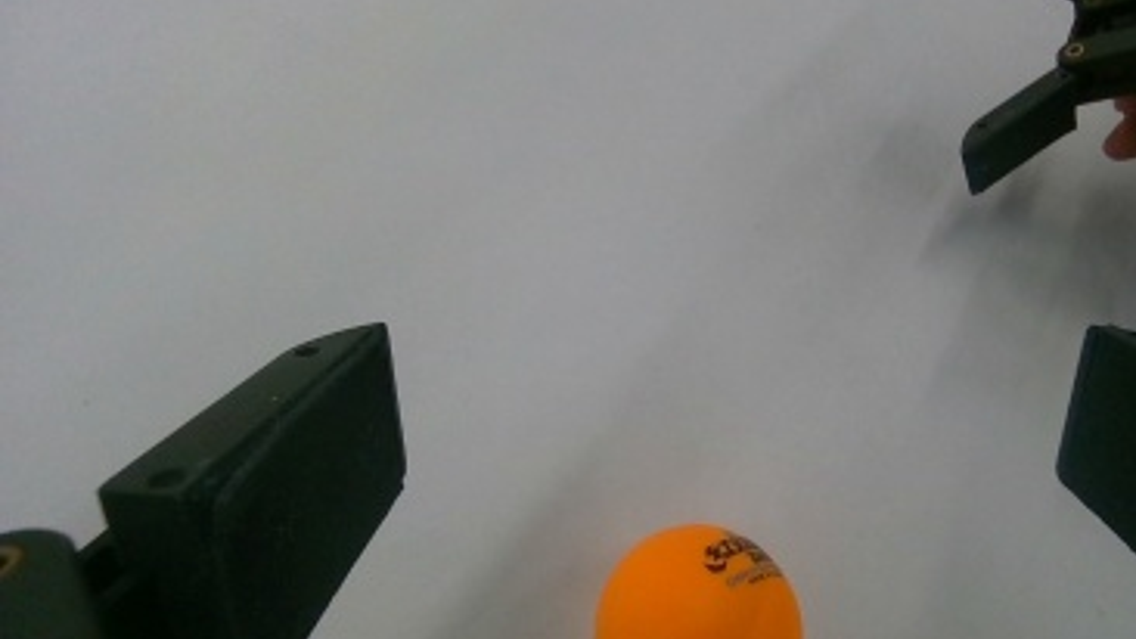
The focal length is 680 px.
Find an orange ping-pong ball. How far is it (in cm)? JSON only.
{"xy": [699, 618], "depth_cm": 11.6}
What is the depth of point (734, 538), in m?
0.13
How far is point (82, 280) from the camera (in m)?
0.17
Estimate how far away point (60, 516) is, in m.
0.14
